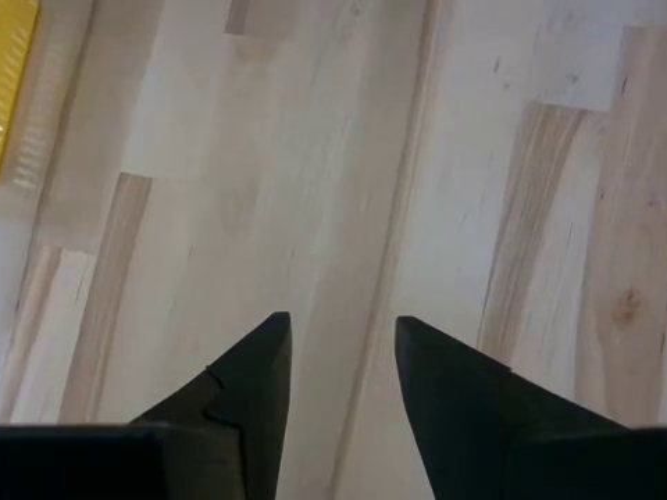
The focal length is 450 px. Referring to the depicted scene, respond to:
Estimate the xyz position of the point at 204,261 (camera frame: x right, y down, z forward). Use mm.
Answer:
(-73, 7, 250)

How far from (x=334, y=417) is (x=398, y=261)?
0.09 meters

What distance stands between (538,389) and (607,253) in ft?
0.64

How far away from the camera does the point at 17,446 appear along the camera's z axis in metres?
0.03

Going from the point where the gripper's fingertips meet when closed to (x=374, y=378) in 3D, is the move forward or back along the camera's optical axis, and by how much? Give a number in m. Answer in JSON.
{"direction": "forward", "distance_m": 0.125}

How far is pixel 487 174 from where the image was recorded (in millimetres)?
243

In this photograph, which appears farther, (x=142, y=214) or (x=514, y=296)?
(x=142, y=214)

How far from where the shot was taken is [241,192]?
0.831 feet

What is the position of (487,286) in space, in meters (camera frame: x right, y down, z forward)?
(0.078, 0.019, 0.236)

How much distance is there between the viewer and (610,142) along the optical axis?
0.24 m

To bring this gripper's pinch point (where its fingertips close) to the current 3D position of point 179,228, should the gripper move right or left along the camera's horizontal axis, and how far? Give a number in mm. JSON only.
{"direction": "left", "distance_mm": 91}

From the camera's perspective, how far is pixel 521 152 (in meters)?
0.24

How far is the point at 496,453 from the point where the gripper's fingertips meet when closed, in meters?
0.05

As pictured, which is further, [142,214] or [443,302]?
[142,214]

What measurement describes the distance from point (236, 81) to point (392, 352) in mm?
178

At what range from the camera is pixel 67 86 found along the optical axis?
27.2 centimetres

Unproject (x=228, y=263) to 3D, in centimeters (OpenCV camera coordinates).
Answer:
(-5.9, 0.7, 24.9)

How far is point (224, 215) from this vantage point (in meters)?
0.25

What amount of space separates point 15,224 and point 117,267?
0.07 metres

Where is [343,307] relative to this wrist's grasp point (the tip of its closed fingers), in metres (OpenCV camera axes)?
(0.003, 0.011, 0.131)

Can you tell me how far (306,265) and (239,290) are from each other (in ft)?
0.13

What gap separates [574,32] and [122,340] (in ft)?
0.98

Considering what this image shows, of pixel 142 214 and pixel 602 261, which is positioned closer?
pixel 602 261

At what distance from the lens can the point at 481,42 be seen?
0.828ft

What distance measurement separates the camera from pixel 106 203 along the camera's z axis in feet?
0.85
